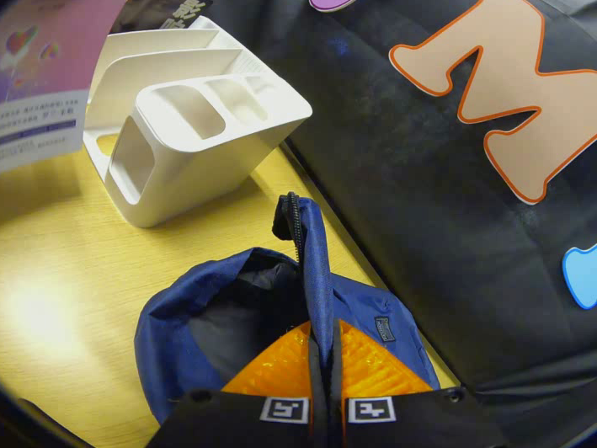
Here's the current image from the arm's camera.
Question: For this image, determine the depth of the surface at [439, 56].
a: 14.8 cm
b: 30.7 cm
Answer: b

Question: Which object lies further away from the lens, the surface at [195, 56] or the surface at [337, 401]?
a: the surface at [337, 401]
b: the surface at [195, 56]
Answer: b

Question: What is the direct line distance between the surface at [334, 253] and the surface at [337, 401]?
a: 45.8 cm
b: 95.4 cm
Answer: a

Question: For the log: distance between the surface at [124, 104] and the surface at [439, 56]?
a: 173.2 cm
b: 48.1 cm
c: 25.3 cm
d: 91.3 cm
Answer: b

